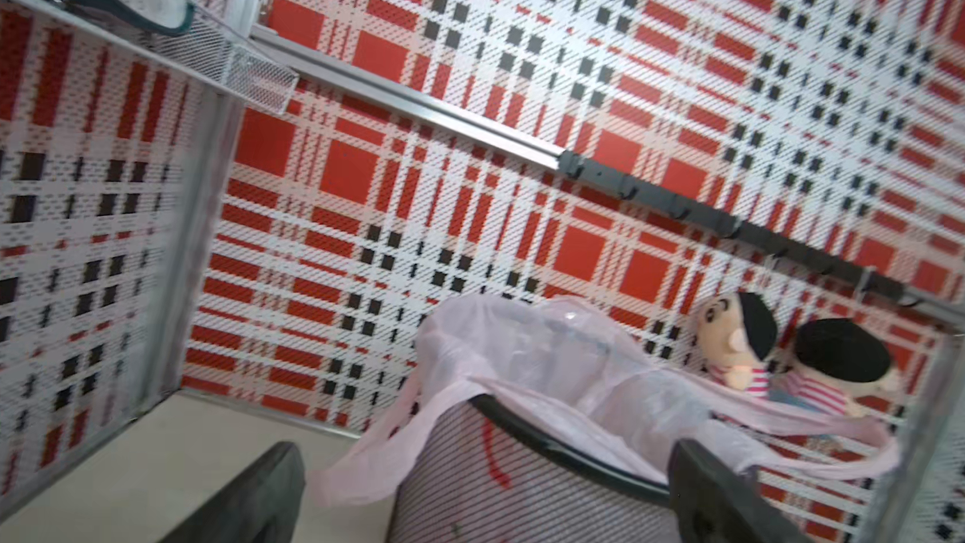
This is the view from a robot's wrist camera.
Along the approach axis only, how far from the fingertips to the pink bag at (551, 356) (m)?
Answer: 0.241 m
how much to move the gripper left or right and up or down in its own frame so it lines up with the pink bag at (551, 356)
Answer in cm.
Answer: right: 7.0 cm; down: 18.9 cm
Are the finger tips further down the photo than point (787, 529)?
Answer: no
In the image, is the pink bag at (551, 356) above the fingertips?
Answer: yes
